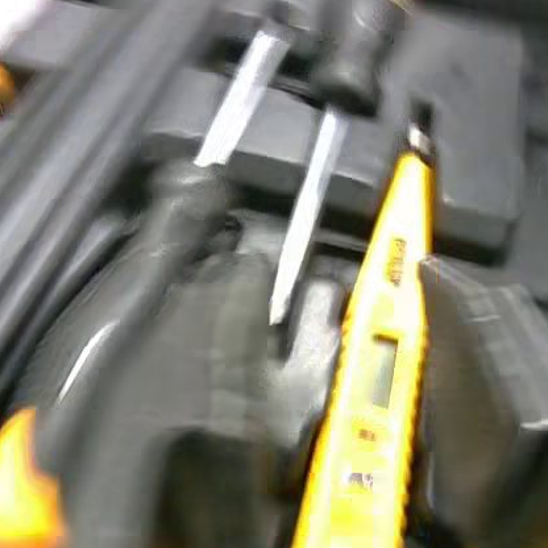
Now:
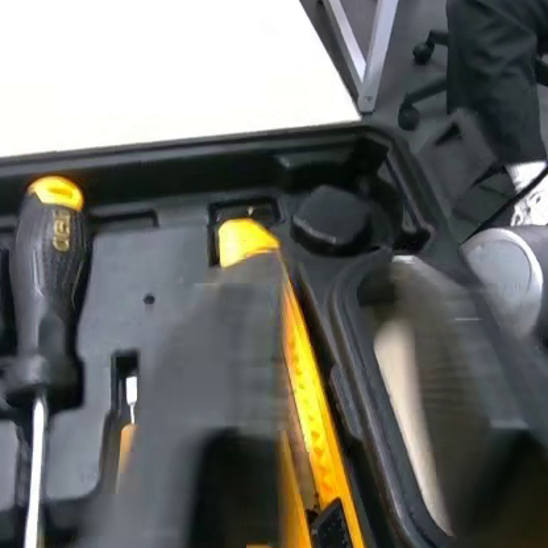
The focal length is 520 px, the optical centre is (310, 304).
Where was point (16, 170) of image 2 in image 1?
out of view
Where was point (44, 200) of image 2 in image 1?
out of view
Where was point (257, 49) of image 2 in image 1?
out of view
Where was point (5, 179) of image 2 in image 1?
out of view
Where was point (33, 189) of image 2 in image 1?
out of view
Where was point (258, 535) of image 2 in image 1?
on the gripper
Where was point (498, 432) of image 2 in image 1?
on the gripper
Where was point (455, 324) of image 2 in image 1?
on the gripper
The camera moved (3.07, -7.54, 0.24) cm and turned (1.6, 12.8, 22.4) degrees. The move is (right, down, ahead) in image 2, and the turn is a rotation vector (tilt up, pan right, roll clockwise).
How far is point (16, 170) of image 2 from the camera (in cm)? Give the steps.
Same point in image 1: out of view, so can't triangulate
Depth ≈ 18.3 cm
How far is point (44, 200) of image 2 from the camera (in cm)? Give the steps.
Same point in image 1: out of view, so can't triangulate
Depth ≈ 17.9 cm
